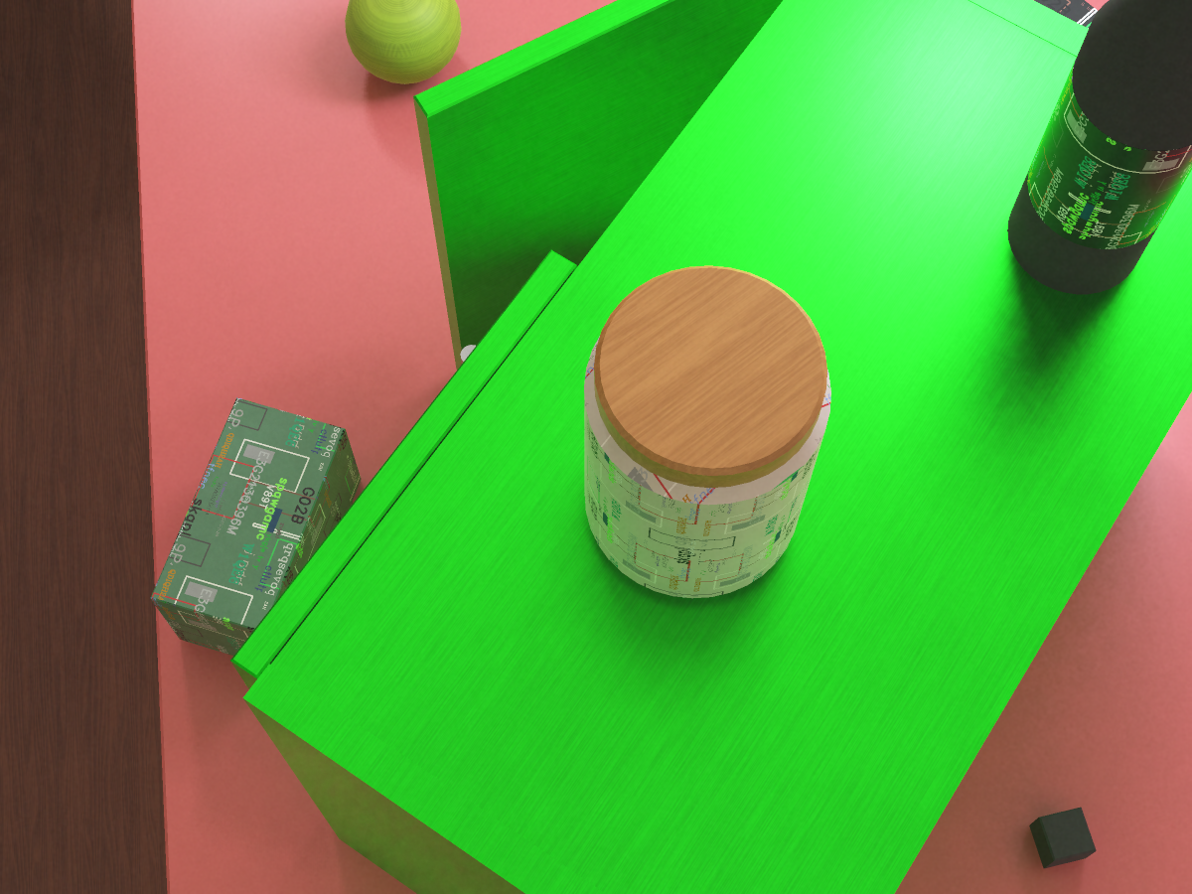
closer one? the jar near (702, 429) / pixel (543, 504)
The jar near (702, 429).
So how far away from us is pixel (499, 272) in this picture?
97.5cm.
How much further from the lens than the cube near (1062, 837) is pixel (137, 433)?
109.0cm.
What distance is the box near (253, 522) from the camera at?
96.3cm.
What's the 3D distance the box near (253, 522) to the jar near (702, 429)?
42.4cm.
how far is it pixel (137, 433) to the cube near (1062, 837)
136.2cm.
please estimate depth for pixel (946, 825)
97.4cm.
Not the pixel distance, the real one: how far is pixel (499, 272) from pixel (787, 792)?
39.3cm.
